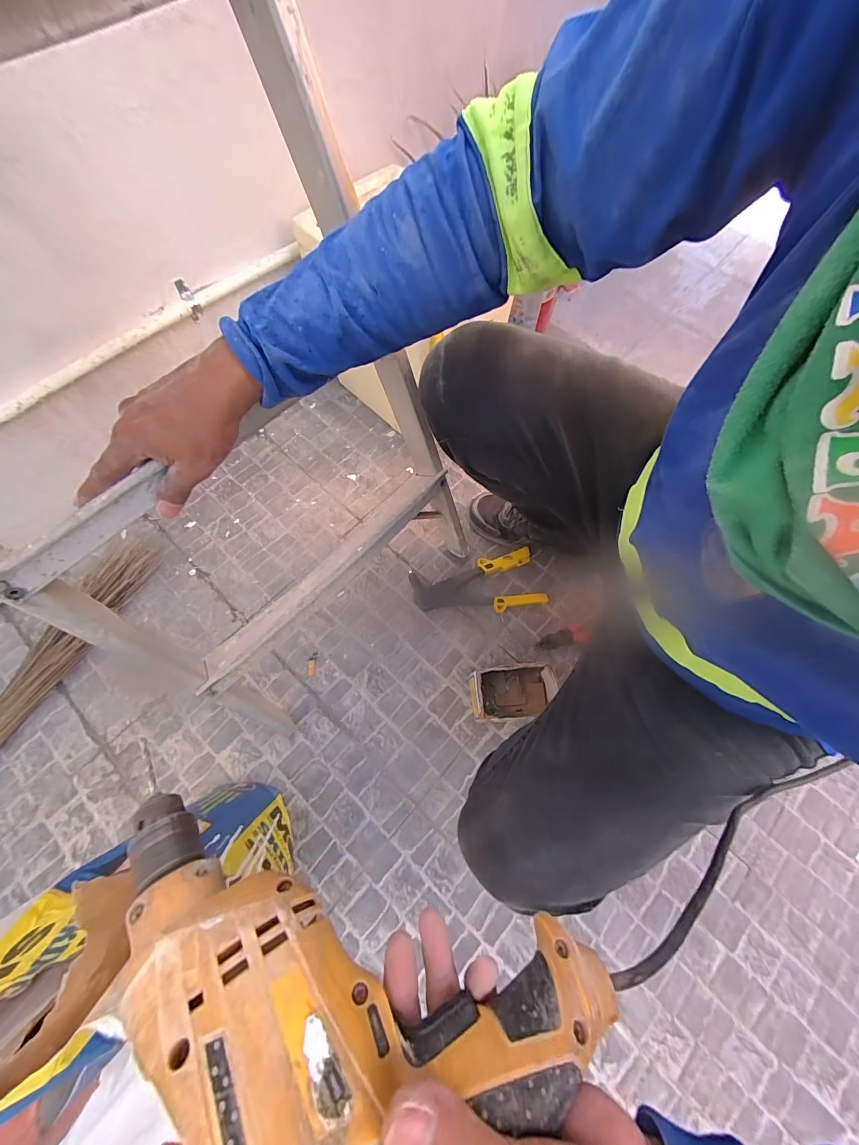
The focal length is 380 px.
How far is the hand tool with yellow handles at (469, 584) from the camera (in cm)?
74.5
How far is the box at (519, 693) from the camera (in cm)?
65.1
